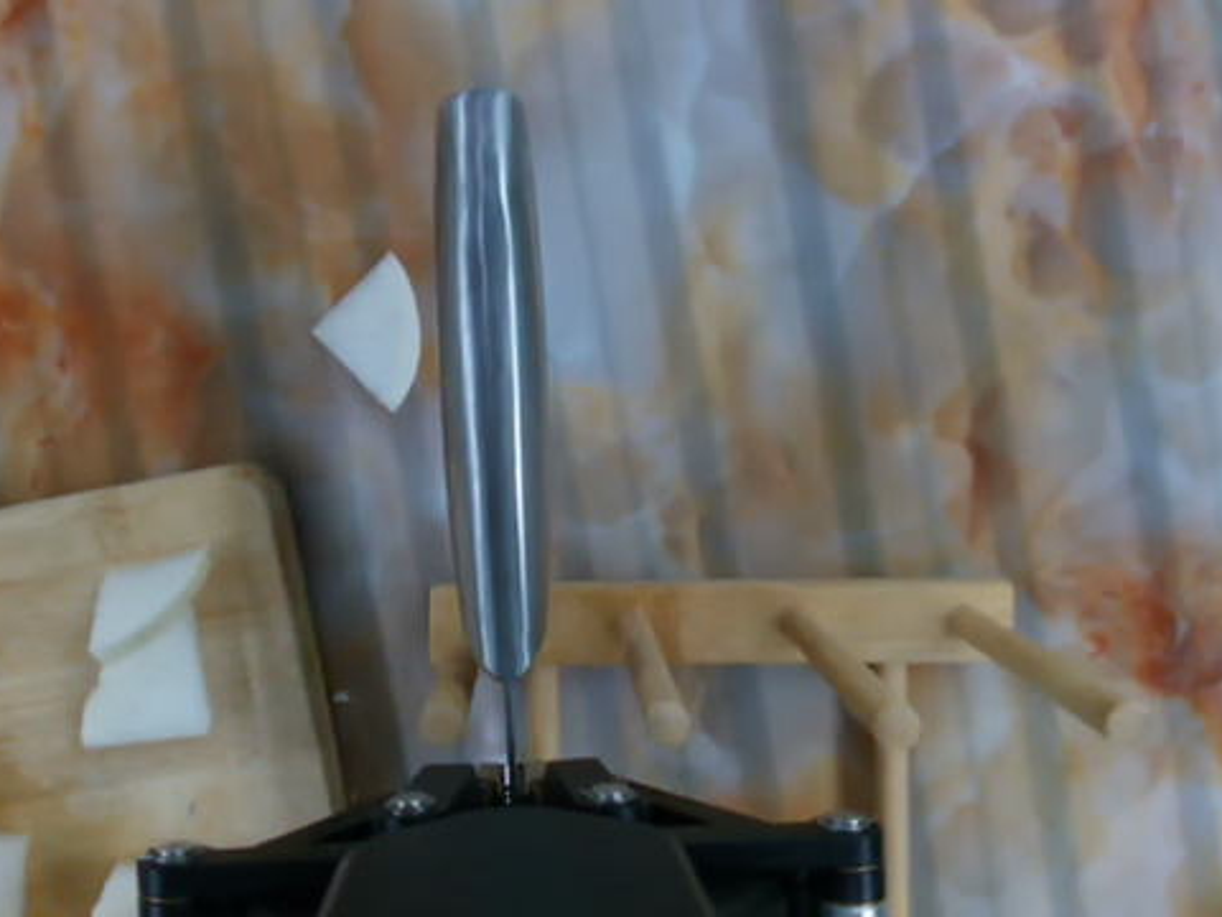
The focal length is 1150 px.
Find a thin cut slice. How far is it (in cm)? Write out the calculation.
Position in the image: (146, 589)
Edges: (92, 637), (195, 550)
Apparent size = sqrt((195 - 92)**2 + (637 - 550)**2) = 135 px
Actual size ~ 3.4 cm
Depth = focal length * actual size / apparent size = 1150 * 3.4 / 135 = 29.0 cm
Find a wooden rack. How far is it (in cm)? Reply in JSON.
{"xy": [826, 615], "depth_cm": 31.3}
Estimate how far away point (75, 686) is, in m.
0.314
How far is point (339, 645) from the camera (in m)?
0.329
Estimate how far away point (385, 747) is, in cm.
33.0
